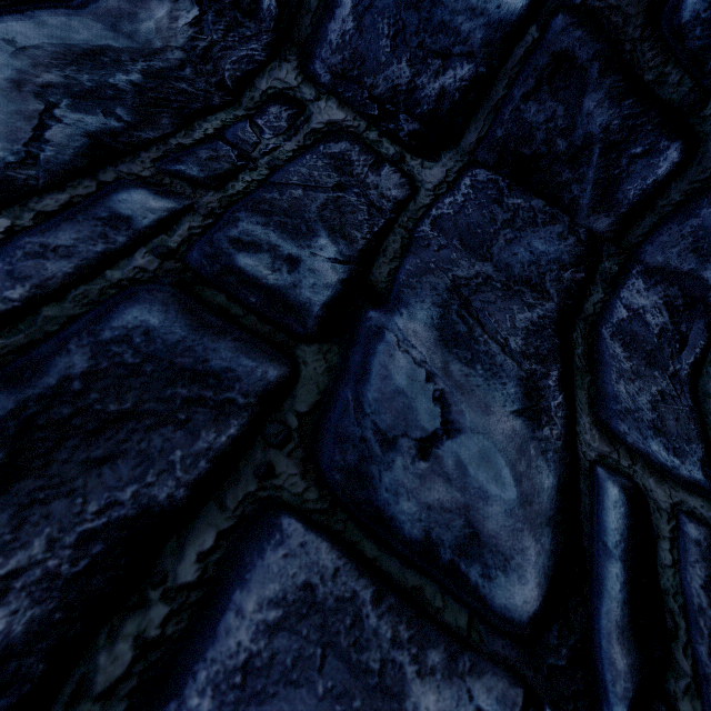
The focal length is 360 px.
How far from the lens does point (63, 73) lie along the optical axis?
92 centimetres

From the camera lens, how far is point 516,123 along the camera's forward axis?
1.12 metres

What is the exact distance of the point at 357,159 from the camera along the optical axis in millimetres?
1123

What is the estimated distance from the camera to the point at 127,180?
81 centimetres

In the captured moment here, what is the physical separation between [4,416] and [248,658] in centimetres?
48

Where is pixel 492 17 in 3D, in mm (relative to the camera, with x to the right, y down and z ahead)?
(394, -972, 1021)

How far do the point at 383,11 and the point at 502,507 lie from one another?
55.5 inches

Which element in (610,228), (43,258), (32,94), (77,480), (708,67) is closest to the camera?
(77,480)

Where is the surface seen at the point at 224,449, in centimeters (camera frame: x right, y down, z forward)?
(-21, 15, 58)

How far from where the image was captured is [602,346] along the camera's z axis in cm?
108

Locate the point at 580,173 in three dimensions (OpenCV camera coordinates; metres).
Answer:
(0.72, -0.58, 1.13)

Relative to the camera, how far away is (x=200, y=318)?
69cm

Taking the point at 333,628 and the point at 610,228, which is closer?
the point at 333,628

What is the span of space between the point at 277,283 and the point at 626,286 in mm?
1127

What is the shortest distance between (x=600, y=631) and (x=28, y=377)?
1.05m

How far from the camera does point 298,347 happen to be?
729mm

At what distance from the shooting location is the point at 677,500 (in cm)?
85

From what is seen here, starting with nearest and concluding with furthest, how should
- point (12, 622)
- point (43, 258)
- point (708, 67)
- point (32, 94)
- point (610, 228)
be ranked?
point (12, 622) → point (43, 258) → point (32, 94) → point (708, 67) → point (610, 228)

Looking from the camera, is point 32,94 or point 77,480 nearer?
point 77,480

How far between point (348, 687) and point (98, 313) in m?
0.70

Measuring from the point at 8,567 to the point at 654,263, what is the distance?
171 cm

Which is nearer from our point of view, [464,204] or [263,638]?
[263,638]

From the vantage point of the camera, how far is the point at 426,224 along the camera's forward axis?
110 cm
